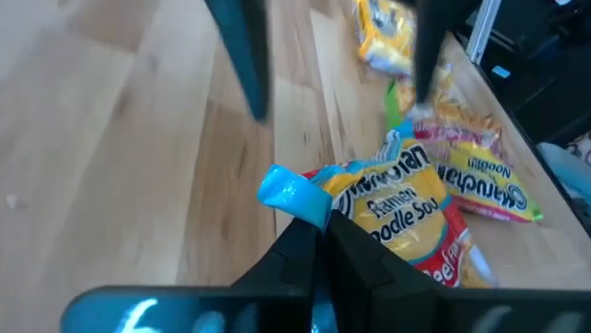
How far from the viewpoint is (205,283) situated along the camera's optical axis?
0.415 feet

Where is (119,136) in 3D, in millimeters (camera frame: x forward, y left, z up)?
(147, 83, 14)

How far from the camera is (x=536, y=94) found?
2.340ft

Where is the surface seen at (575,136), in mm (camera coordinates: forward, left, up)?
(695, -623, 68)

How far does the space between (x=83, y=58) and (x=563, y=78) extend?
0.866m

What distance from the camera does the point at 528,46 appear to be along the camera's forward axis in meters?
0.680

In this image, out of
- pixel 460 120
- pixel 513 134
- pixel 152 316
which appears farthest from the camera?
pixel 513 134

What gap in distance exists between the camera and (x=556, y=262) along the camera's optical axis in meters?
0.265

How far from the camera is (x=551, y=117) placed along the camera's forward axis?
2.360ft

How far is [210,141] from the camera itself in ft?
0.561

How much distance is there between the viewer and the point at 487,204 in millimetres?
229

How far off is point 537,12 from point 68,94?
0.838m

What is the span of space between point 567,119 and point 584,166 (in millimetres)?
130

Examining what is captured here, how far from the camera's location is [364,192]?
130 millimetres

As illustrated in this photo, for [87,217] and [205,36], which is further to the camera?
[205,36]

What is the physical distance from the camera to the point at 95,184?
0.129 m

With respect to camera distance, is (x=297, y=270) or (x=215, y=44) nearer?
(x=297, y=270)

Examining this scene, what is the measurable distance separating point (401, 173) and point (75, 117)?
0.155m

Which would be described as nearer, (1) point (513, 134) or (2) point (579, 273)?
(2) point (579, 273)

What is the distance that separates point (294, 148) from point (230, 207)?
0.209 feet

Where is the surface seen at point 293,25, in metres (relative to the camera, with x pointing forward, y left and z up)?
(0.299, 0.002, 0.134)

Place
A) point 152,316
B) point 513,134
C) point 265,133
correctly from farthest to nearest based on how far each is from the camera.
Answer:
point 513,134, point 265,133, point 152,316

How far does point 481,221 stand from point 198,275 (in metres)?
0.225
